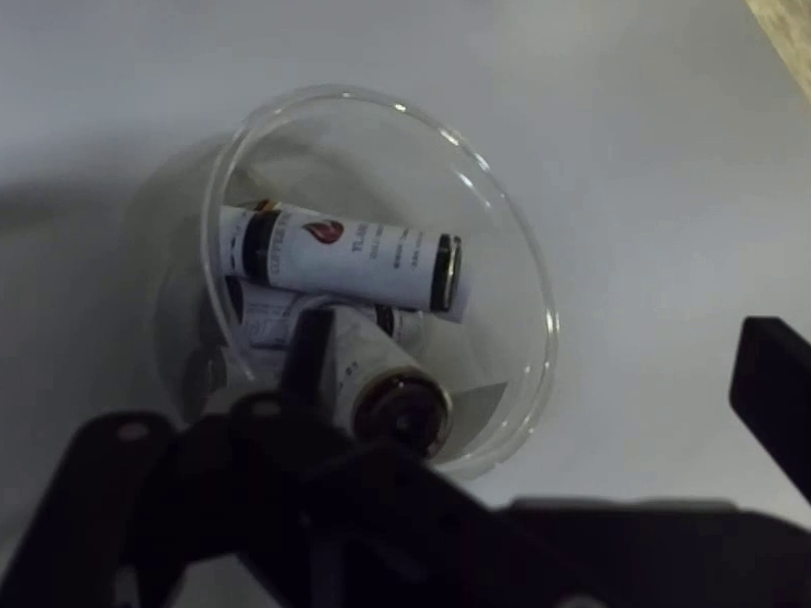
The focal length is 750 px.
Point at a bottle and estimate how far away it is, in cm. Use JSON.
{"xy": [298, 249], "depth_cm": 22.0}
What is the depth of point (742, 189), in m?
0.525
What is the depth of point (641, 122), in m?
0.479
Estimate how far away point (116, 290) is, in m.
0.235
